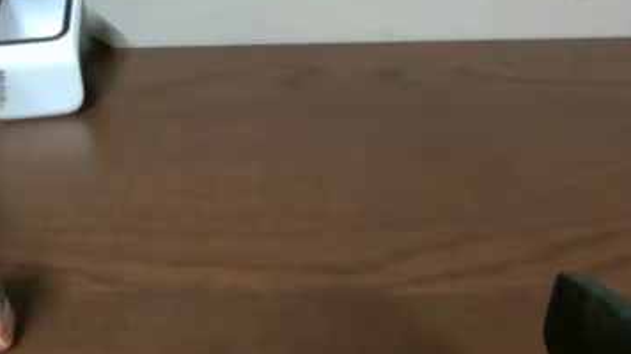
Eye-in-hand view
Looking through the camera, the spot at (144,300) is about 12.5 inches away.
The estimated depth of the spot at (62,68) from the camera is 17.2 inches.
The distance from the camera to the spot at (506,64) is 22.3 inches.
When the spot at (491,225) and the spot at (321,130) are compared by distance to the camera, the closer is the spot at (491,225).
